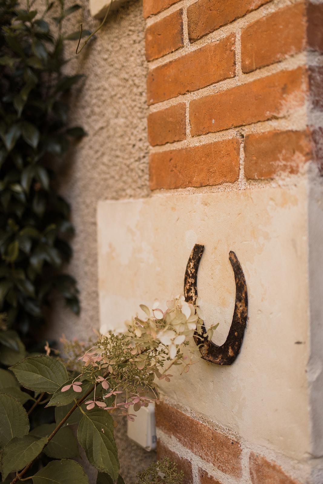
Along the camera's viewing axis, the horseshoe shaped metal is nine hundred eight millimetres out.
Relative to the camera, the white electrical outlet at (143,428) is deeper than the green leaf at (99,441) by two hundred thirty-eight millimetres.
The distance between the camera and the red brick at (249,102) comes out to eight hundred eighty-five millimetres.
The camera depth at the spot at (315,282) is eight hundred five millimetres.
